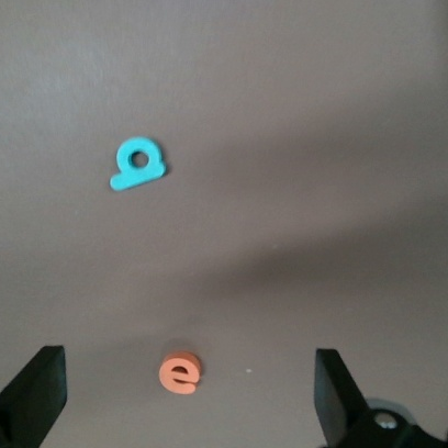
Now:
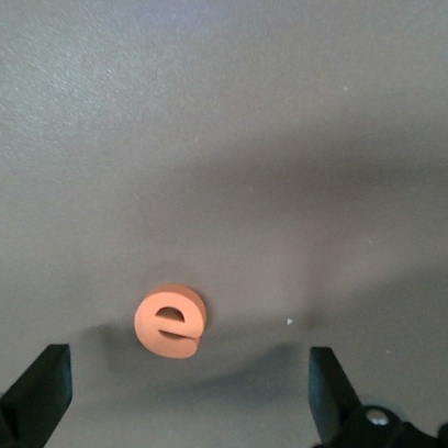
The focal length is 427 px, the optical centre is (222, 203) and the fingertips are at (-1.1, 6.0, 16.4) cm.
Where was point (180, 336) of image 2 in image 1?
[185, 382]
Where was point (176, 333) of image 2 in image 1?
[183, 380]
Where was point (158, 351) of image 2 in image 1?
[172, 390]
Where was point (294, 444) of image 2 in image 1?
[268, 437]
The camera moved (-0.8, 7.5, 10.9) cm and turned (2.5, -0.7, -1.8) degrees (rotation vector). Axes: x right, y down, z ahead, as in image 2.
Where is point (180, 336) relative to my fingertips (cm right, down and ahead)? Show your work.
Match in image 1: (185, 382)
Lens distortion: small
Corrected for the turn = (185, 382) rotated by (-2.5, 0.7, 1.8) degrees = (184, 403)
Shift in y = 403 − 336 = 67 px
Pixels from centre = 403 − 203 = 200 px
Depth = (focal length × move down − pixels from centre × move ahead) / shift = (427 × 7.5 − 200 × 10.9) / 67 = (3202.5 − 2180) / 67 = 1022.5 / 67 = 15.3 cm
Right of the camera = (x − centre x) × depth / focal length = (180 − 222) × 15.3 / 427 = -1.5 cm
Down from the camera = (y − centre y) × depth / focal length = (336 − 203) × 15.3 / 427 = 4.8 cm
From the fingertips = (right, down, depth) − fingertips = (-1.5, 4.8, 15.3) − (-1.1, 6.0, 16.4) = (-0.4, -1.2, -1.1) cm
Between the fingers? maybe
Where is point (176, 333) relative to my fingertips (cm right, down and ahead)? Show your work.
Match in image 1: (183, 380)
Lens distortion: small
Corrected for the turn = (183, 380) rotated by (-2.5, 0.7, 1.8) degrees = (182, 401)
Shift in y = 401 − 333 = 68 px
Pixels from centre = 401 − 203 = 198 px
Depth = (focal length × move down − pixels from centre × move ahead) / shift = (427 × 7.5 − 198 × 10.9) / 68 = (3202.5 − 2158.2) / 68 = 1044.3 / 68 = 15.4 cm
Right of the camera = (x − centre x) × depth / focal length = (176 − 222) × 15.4 / 427 = -1.7 cm
Down from the camera = (y − centre y) × depth / focal length = (333 − 203) × 15.4 / 427 = 4.7 cm
From the fingertips = (right, down, depth) − fingertips = (-1.7, 4.7, 15.4) − (-1.1, 6.0, 16.4) = (-0.6, -1.3, -1.0) cm
Between the fingers? maybe
